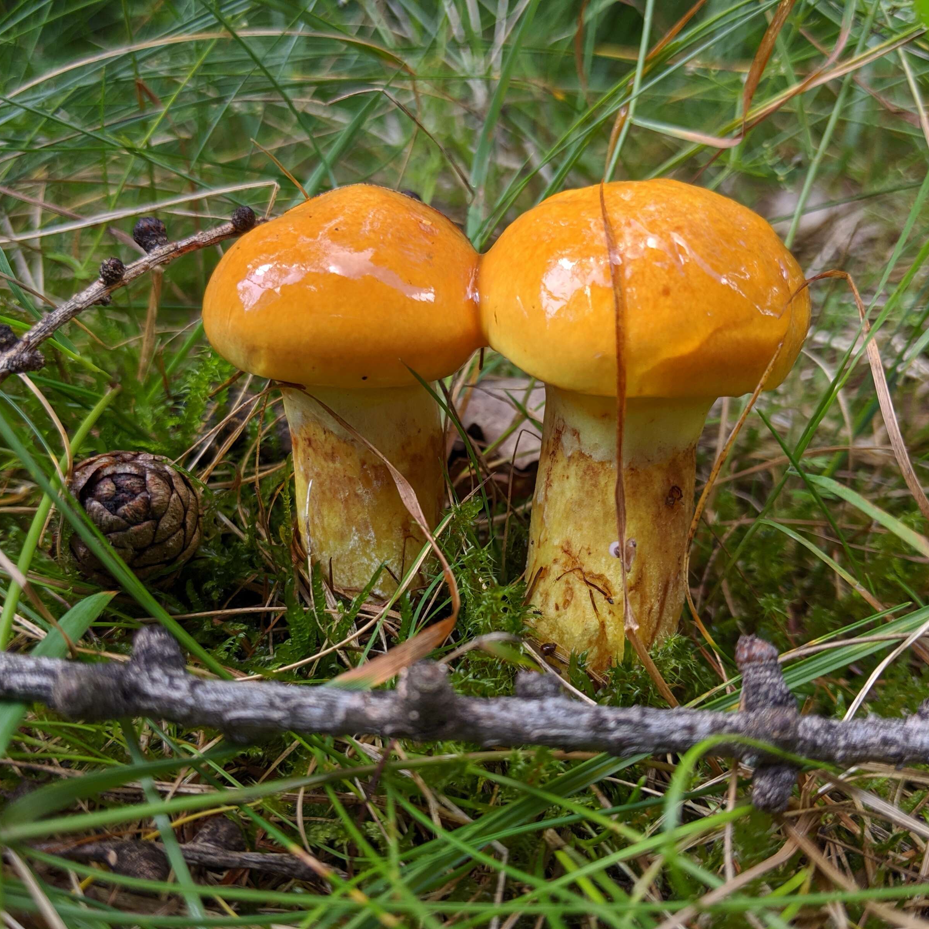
the yellow mushroom stem near (592, 522) estimated length (centimeters): 4.8
the mushroom cap near (665, 283) measured length (centimeters): 5.0
est. distance the small pine cone near (137, 513) to the orange mushroom near (671, 380) (centimeters): 10.0
